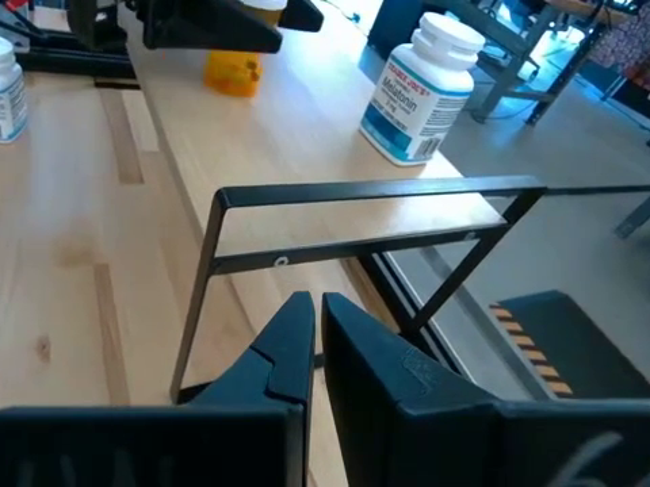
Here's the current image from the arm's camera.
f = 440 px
### Of the shelf seen at (301, 161) and point (499, 150), is the latter farther from the camera?
Yep

### Depth estimate for point (110, 236), please.
About 1.2 feet

### Which is at a greater distance from the camera, point (631, 286) or point (12, 277)?
Point (631, 286)

### dist the shelf seen at (301, 161) to point (631, 286)?
About 8.2 feet

